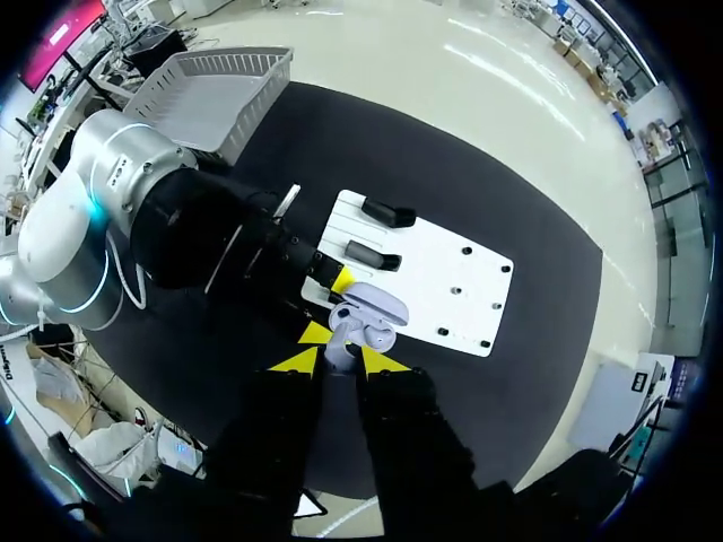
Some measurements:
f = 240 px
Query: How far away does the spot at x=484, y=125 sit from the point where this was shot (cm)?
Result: 34.1 centimeters
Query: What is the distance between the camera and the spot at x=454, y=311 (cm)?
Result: 30.7 centimeters
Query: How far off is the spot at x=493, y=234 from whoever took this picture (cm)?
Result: 32.8 centimeters
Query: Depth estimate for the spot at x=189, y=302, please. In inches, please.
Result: 11.5 inches
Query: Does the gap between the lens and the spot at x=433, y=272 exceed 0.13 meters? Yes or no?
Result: yes
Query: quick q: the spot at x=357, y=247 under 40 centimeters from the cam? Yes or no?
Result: yes
